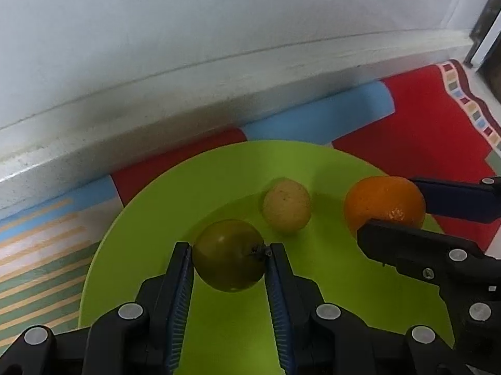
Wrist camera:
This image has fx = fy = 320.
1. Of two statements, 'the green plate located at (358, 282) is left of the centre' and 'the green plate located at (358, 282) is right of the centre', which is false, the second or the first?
the first
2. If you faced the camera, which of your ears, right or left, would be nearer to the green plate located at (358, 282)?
left
